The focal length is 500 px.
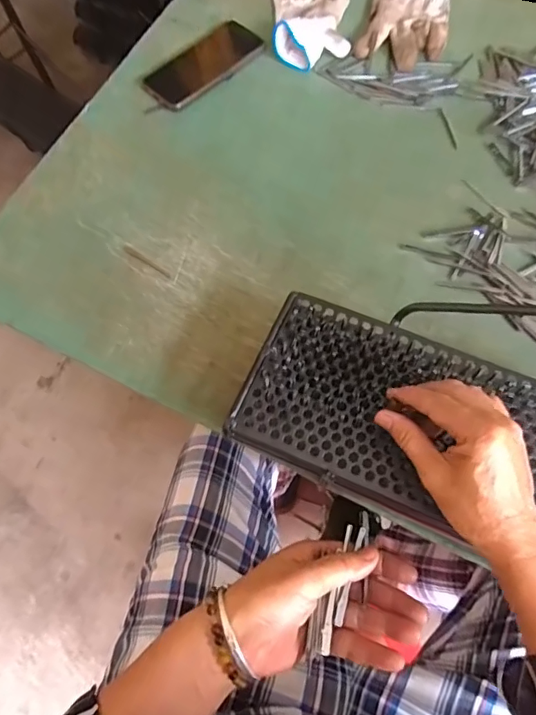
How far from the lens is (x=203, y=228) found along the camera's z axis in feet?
1.905

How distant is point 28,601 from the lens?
101.5 centimetres

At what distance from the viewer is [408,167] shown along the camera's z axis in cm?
59.3

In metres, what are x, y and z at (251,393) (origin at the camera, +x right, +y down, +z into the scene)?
(-0.014, 0.031, 0.424)

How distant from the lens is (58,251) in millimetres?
566

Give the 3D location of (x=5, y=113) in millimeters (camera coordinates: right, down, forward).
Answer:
(-717, -666, 1359)

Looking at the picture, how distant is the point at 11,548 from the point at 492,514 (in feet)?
3.530

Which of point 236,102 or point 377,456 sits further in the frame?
point 236,102

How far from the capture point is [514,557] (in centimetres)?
30.2

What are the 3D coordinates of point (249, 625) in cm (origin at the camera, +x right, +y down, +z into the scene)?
(-1.2, 16.8, 31.2)

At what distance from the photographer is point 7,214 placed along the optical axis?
587 mm

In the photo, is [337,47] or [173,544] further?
[337,47]

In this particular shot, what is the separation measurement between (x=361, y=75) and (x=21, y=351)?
3.187 ft

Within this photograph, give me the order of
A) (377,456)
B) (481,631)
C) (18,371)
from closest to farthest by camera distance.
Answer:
(377,456) → (481,631) → (18,371)

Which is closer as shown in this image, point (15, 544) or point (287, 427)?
point (287, 427)

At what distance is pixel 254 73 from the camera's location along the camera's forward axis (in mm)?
668

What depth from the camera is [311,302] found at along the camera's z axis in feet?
1.492

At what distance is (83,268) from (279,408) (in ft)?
0.959

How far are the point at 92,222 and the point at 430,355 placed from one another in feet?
1.356

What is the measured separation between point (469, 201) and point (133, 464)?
0.843 meters

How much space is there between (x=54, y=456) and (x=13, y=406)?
0.175m

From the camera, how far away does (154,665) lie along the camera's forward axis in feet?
1.024

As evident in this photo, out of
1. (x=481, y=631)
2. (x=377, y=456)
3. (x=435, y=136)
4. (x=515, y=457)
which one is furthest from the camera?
(x=435, y=136)
